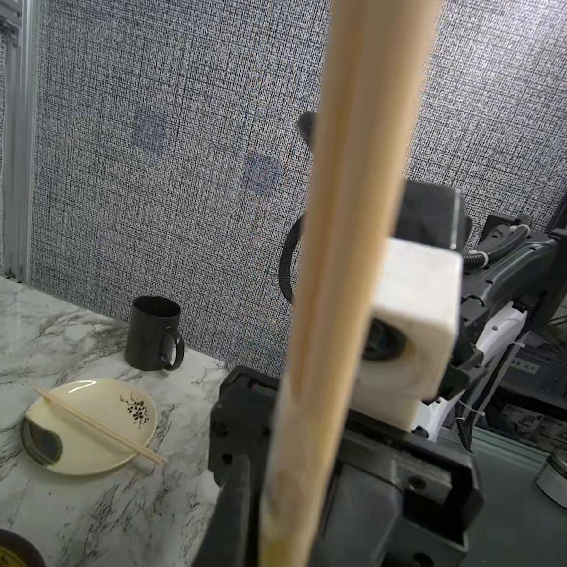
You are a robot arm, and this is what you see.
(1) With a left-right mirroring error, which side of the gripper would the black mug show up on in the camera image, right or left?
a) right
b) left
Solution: a
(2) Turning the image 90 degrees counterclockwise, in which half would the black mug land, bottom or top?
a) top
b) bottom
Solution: b
